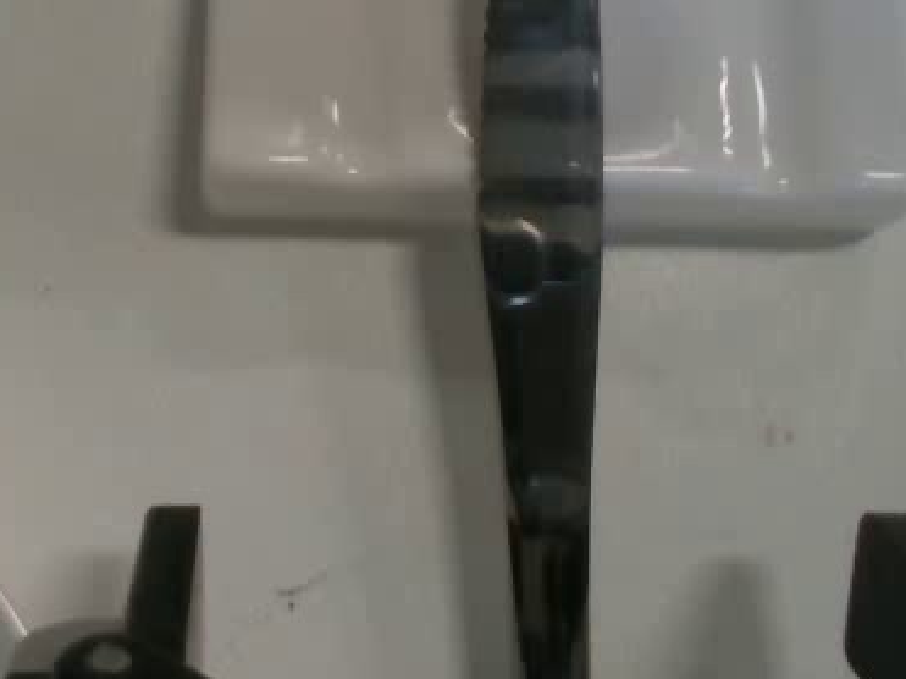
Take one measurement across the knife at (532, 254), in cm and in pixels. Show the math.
Real span ≈ 1.6 cm
Opposite edges: (482, 254), (599, 254)
Span in the image = 599 − 482 = 117 px
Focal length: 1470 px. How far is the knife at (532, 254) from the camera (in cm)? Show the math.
Distance from the camera = focal length × real span / span in the image = 1470 × 1.6 / 117 = 20.1 cm
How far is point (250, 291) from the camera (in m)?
0.222
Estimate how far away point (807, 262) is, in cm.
22.5
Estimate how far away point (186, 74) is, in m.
0.227
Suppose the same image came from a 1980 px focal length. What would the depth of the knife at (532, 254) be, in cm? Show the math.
Distance from the camera = focal length × real span / span in the image = 1980 × 1.6 / 117 = 27.1 cm
